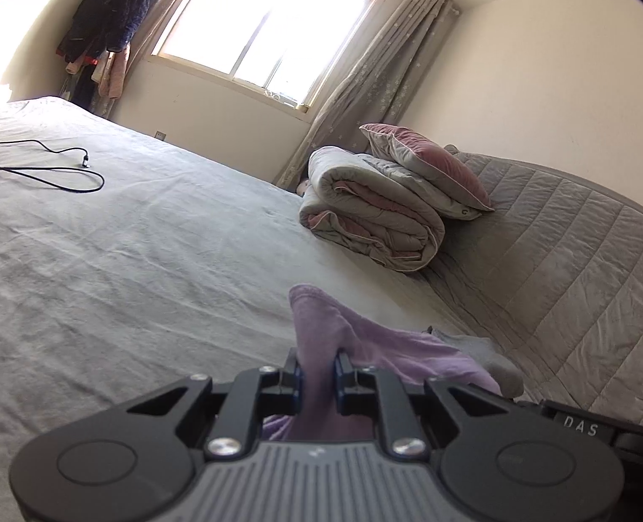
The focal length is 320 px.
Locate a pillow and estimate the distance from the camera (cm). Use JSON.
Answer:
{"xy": [429, 165], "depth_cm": 97.3}

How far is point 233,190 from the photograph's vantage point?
102.8 centimetres

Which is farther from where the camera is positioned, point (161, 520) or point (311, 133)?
point (311, 133)

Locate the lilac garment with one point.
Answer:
(320, 321)

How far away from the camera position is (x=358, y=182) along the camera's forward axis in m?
0.992

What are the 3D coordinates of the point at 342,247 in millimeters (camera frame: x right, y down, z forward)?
(69, -44, 1024)

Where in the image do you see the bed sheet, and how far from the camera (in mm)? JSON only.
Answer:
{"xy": [131, 245], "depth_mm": 422}

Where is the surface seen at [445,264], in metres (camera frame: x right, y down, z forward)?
(0.471, 0.010, 1.134)

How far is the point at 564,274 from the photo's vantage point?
0.715m

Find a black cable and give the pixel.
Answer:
(46, 169)

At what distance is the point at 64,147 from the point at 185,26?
2.022 meters

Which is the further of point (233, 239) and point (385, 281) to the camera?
point (385, 281)

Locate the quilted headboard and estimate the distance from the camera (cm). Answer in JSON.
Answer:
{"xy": [573, 258], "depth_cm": 71.2}

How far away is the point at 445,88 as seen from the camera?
1920 mm

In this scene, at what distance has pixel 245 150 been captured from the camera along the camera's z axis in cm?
229.5

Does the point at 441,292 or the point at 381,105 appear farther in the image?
the point at 381,105

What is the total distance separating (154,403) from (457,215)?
1.209m

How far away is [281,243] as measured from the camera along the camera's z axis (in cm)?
77.2

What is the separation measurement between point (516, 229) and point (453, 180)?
284 millimetres

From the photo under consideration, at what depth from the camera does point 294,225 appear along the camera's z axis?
3.207 feet

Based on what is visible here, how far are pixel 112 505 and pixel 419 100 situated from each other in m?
2.687

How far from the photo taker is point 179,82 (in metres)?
1.962

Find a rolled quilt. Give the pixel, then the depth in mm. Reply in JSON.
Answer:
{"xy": [374, 211], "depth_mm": 1034}
